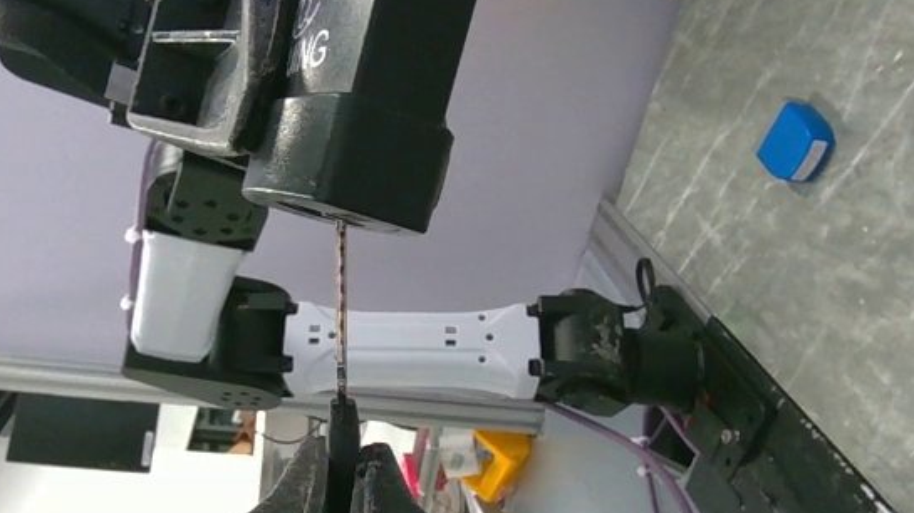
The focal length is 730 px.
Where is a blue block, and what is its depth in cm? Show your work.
Position in the image: (797, 145)
Endpoints: (770, 127), (826, 160)
Span in the image = sqrt((826 - 770)^2 + (160 - 127)^2) = 65 px
Physical span: about 4.4 cm
Distance from the camera = focal length * physical span / span in the image = 730 * 4.4 / 65 = 49.4 cm
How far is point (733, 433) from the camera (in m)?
0.53
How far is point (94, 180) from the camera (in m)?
0.77
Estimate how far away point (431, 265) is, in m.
0.86
